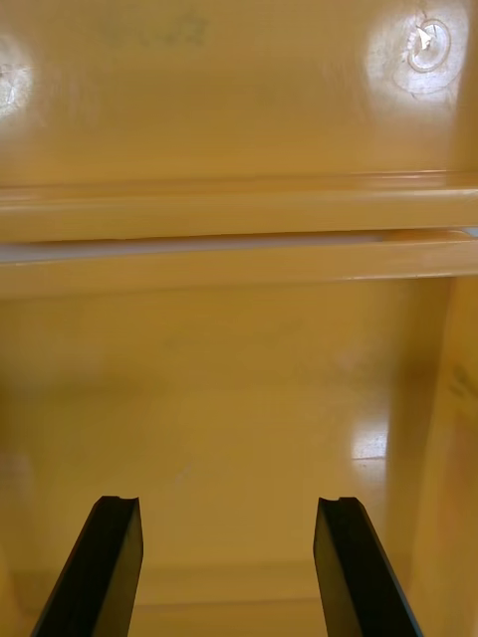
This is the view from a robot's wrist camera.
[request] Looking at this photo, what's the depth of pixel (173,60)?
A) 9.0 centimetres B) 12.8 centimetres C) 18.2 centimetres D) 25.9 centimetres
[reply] C)
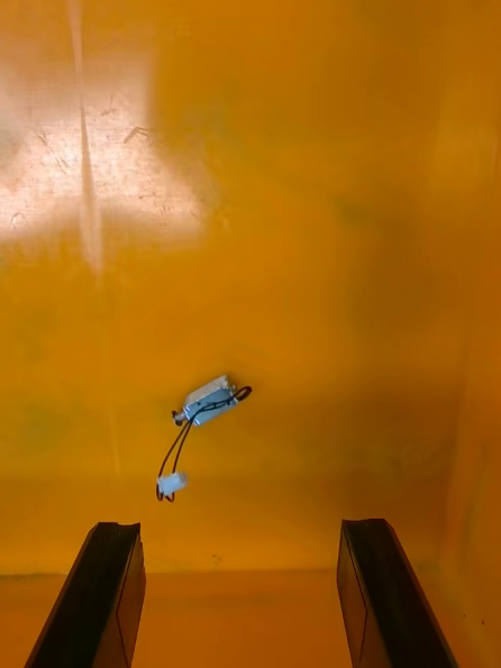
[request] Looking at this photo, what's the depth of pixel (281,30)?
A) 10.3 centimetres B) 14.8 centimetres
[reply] B)
